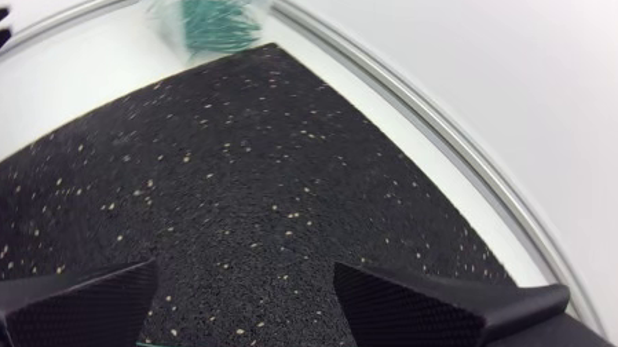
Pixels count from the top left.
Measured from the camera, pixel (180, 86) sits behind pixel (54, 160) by 11.3 cm.
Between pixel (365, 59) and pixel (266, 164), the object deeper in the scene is pixel (365, 59).
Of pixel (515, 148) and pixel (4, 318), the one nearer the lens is pixel (4, 318).
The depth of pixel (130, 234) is 27.1 cm.
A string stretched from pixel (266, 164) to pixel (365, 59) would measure 27.6 cm.
